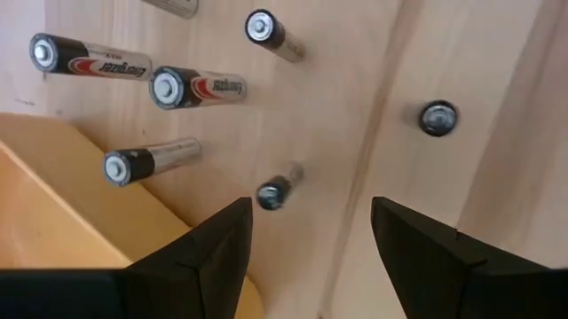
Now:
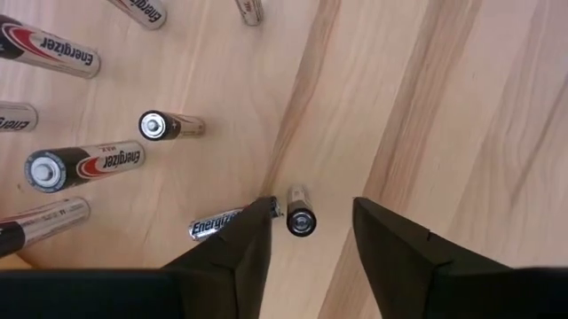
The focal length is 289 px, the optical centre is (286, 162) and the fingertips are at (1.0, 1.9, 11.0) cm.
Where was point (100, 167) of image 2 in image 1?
[210, 88]
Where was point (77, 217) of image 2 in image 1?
[192, 153]
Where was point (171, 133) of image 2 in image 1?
[276, 37]
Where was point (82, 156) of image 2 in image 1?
[195, 74]
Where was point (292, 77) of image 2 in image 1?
out of view
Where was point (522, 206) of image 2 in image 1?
out of view
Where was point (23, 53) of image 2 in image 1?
out of view
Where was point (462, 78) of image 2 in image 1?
out of view
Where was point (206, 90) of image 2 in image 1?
[303, 8]
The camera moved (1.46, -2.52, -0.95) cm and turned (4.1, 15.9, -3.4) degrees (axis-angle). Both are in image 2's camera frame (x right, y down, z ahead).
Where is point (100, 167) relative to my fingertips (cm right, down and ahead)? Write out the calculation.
In image 1: (210, 88)
Lens distortion: small
Corrected for the turn = (210, 88) rotated by (-4.1, -15.9, 3.4) degrees = (122, 95)
Parallax in y = 95 − 167 = -72 px
Pixels from centre = 95 − 162 = -67 px
Depth = (focal length × move down − pixels from centre × move ahead) / parallax = (289 × (-2.52) − (-67) × (-0.95)) / (-72) = (-728.28 − 63.65) / (-72) = -791.93 / (-72) = 11.0 cm
Right of the camera = (x − centre x) × depth / focal length = (100 − 286) × 11.0 / 289 = -7.1 cm
Down from the camera = (y − centre y) × depth / focal length = (167 − 162) × 11.0 / 289 = 0.2 cm
From the fingertips = (right, down, depth) − fingertips = (-7.1, 0.2, 11.0) − (1.0, 1.9, 11.0) = (-8.1, -1.7, 0.0) cm
Would the fingertips close on that exact spot? no
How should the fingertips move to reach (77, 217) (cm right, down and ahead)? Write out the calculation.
In image 1: (192, 153)
Lens distortion: small
Corrected for the turn = (192, 153) rotated by (-4.1, -15.9, 3.4) degrees = (92, 165)
Parallax in y = 165 − 217 = -52 px
Pixels from centre = 165 − 162 = 3 px
Depth = (focal length × move down − pixels from centre × move ahead) / parallax = (289 × (-2.52) − 3 × (-0.95)) / (-52) = (-728.28 − (-2.85)) / (-52) = -725.43 / (-52) = 14.0 cm
Right of the camera ≈ -10.3 cm
Down from the camera ≈ 2.7 cm
From the fingertips = (right, down, depth) − fingertips = (-10.3, 2.7, 14.0) − (1.0, 1.9, 11.0) = (-11.3, 0.8, 3.0) cm
Would the fingertips close on that exact spot? no
